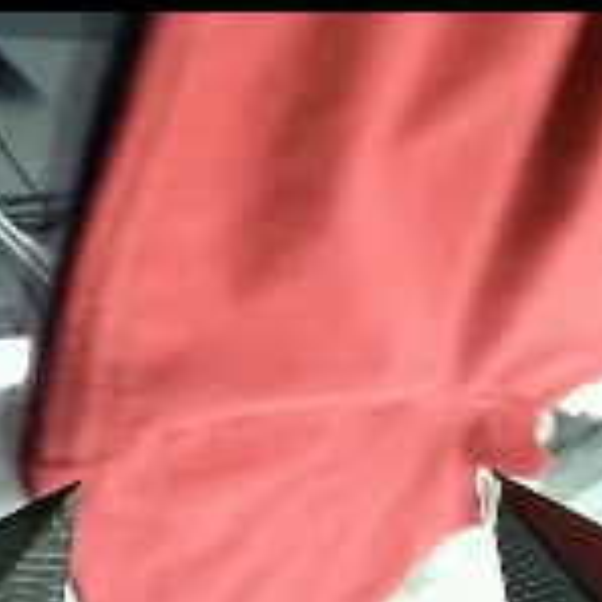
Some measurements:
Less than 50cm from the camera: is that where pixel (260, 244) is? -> Yes
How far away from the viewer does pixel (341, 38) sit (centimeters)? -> 20.5
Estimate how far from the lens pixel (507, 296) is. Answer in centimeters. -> 32.7
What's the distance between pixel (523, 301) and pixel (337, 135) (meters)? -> 0.133
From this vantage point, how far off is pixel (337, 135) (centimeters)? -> 22.1
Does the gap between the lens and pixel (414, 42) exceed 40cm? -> No
